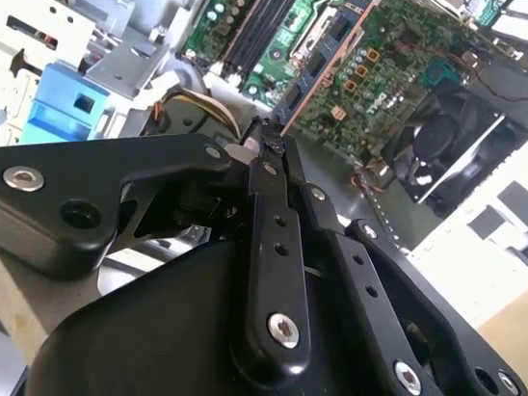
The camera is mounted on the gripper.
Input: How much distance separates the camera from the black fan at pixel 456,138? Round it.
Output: The depth is 30 centimeters.
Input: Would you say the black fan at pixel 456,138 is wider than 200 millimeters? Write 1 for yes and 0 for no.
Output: 0
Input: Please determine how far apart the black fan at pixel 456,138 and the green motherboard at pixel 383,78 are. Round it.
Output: They're about 11 centimeters apart.
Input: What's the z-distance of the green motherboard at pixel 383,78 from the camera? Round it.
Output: About 39 centimeters.
